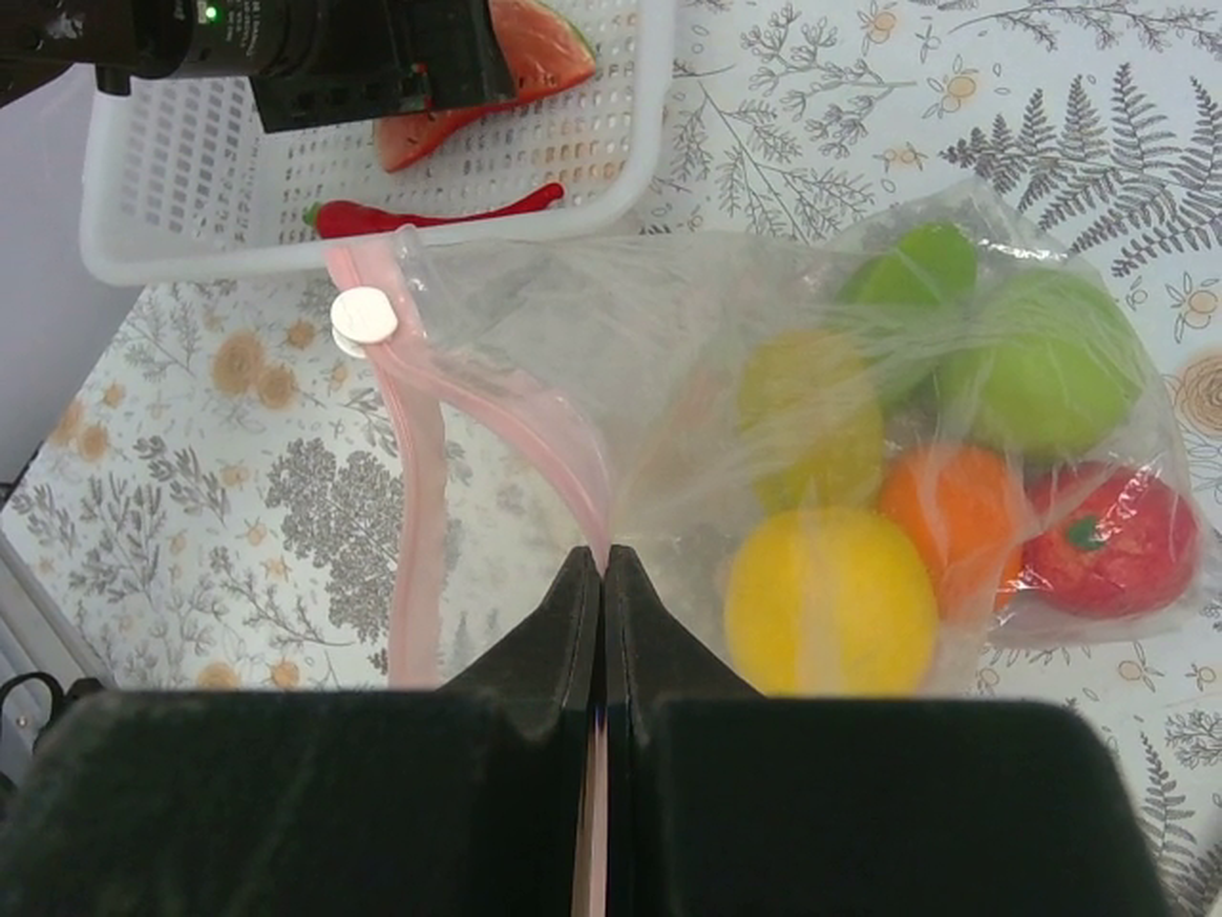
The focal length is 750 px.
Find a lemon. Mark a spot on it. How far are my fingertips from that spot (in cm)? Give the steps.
Where the fingertips would meet: at (604, 563), depth ≈ 14.9 cm
Lemon: at (829, 593), depth ≈ 26.4 cm
Forward = object depth - fingertip depth = 26.4 - 14.9 = 11.5 cm
Right of the fingertips ≈ 7.8 cm
Down from the fingertips ≈ 2.5 cm
Total distance = √(forward² + right² + down²) = √(11.5² + 7.8² + 2.5²) = 14.1 cm
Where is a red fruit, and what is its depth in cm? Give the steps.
Pixel: (1117, 554)
Edge pixels: (1104, 617), (1122, 469)
Size in the image = √((1122 - 1104)² + (617 - 469)²) = 149 px
Actual size ≈ 5.8 cm
Depth = focal length · actual size / size in the image = 750 · 5.8 / 149 = 29.2 cm
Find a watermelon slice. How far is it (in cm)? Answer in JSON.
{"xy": [548, 56], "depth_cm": 42.7}
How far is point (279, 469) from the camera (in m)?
0.489
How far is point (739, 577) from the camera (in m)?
0.282
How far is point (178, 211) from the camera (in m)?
0.458
